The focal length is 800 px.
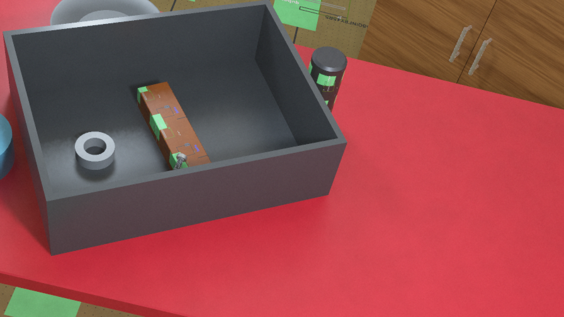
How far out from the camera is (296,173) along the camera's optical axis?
43.31 inches

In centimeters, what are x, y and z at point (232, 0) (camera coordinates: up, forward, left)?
(50.4, 255.1, 15.7)

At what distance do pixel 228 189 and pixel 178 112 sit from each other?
17.3 cm

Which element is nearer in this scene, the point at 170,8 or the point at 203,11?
the point at 203,11

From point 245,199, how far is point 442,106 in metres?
0.422

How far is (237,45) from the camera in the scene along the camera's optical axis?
129.0 centimetres

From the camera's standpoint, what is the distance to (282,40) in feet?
3.949

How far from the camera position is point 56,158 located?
1.130m

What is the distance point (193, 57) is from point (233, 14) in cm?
10.0

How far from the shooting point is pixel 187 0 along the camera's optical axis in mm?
2513

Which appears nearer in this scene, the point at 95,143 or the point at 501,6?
the point at 95,143

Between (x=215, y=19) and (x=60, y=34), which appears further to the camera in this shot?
(x=215, y=19)

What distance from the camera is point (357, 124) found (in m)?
1.279

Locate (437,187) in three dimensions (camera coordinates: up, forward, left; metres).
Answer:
(-0.044, 1.224, -0.238)

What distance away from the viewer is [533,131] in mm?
1340

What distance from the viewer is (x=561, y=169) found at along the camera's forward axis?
129.4 cm

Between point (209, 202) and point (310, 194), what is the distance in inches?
6.33
